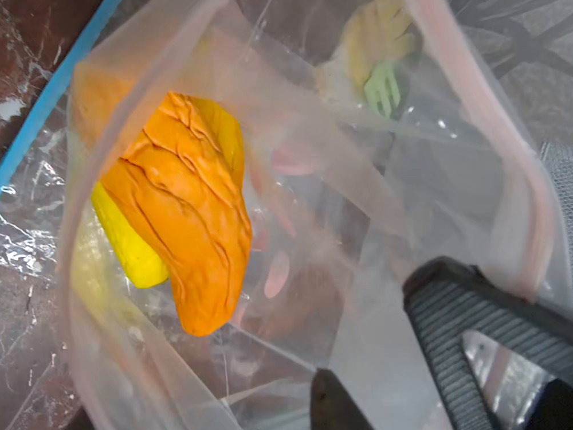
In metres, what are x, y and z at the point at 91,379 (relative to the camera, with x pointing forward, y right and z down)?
(0.081, -0.043, 0.033)

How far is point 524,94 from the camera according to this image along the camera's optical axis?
2.097ft

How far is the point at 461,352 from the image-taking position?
116 millimetres

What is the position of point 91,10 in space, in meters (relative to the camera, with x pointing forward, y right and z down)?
(0.266, -0.153, -0.150)

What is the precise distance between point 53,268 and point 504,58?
696 mm

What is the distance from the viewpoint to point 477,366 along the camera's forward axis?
0.400 feet

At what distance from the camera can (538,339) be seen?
10.9cm

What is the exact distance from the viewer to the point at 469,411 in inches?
4.62

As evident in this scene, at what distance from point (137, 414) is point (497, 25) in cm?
75.1

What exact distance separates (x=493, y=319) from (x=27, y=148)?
0.299 metres

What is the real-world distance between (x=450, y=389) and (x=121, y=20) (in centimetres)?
30.9

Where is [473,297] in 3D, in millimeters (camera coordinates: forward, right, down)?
(111, 46, 19)

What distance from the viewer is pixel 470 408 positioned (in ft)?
0.385

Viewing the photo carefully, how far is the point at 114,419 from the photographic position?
84 mm

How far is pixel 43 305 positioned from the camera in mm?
310

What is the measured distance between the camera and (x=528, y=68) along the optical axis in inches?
25.10
